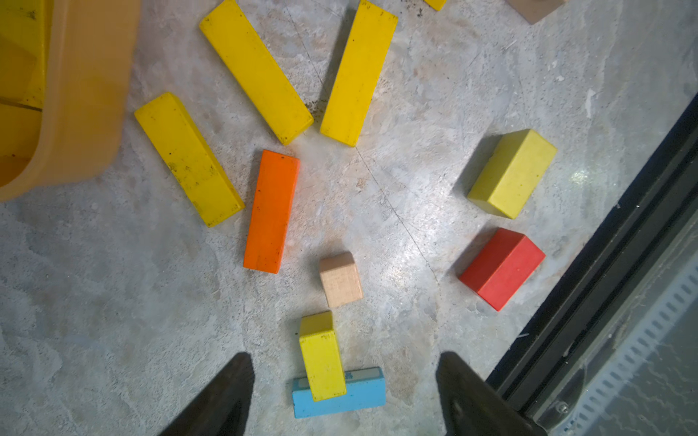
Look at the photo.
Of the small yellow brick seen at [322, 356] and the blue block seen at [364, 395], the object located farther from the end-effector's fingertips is the blue block.
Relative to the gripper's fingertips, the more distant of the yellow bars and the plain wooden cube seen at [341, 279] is the yellow bars.
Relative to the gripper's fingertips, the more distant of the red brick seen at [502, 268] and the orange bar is the red brick.
